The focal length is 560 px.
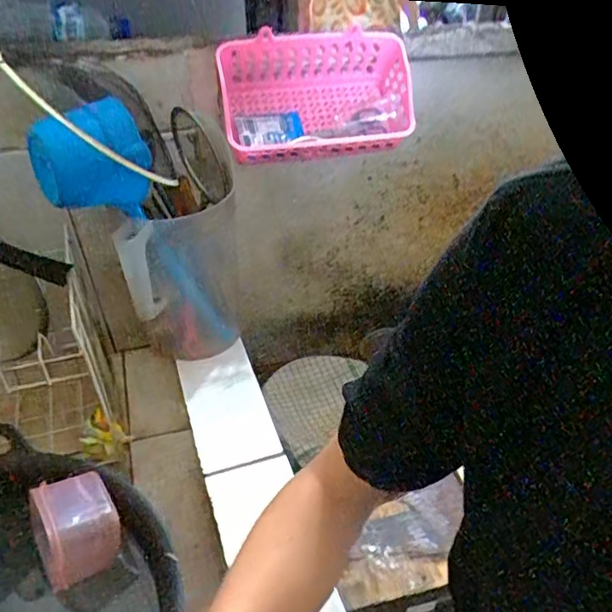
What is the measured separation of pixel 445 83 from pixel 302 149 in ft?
1.018

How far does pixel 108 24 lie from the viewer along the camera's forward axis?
0.693 metres

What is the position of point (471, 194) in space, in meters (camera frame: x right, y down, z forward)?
(0.317, -0.215, 1.069)

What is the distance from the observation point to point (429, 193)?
3.443 ft

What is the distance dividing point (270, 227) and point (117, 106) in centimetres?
41.1

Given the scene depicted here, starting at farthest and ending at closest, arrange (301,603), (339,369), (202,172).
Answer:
1. (339,369)
2. (202,172)
3. (301,603)

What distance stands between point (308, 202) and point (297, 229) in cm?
5.9

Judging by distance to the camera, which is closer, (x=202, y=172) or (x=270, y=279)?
(x=202, y=172)

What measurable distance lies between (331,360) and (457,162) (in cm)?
43.3

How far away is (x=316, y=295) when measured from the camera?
116.5 cm

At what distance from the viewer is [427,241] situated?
1117 mm

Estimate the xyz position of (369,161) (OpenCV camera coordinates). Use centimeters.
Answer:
(11.1, -25.3, 97.6)

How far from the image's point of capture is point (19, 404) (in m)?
0.848

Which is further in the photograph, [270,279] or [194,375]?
[270,279]

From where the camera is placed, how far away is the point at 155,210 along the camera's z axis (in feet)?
2.478

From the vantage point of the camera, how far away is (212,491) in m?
0.659

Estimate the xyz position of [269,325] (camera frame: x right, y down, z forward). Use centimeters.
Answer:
(-7.6, 4.2, 117.0)

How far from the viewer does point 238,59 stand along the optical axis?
759mm

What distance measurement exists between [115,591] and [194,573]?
10.0cm

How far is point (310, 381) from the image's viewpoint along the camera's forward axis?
3.311 feet

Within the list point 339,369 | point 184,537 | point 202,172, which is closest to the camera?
point 184,537

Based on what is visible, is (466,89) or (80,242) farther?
(466,89)

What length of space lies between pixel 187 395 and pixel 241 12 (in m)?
0.602
